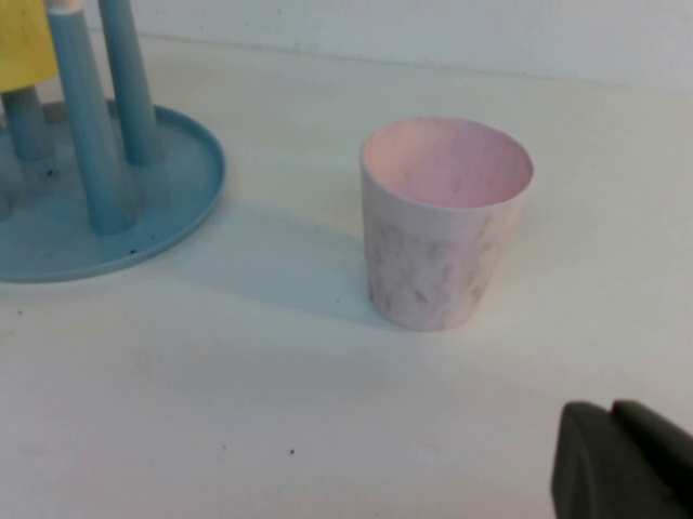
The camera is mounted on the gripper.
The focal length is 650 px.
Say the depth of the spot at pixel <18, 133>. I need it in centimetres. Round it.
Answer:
roughly 45 centimeters
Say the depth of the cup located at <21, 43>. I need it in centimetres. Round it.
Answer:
roughly 38 centimeters
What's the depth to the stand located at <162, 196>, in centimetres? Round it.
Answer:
roughly 42 centimeters
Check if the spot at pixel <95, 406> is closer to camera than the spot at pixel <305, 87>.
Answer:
yes
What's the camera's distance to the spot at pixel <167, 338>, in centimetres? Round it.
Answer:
roughly 33 centimeters
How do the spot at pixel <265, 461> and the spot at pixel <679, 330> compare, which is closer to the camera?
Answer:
the spot at pixel <265, 461>
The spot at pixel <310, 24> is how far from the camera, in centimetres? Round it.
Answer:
roughly 56 centimeters
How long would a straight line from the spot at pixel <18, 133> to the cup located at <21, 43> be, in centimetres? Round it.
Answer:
roughly 8 centimeters
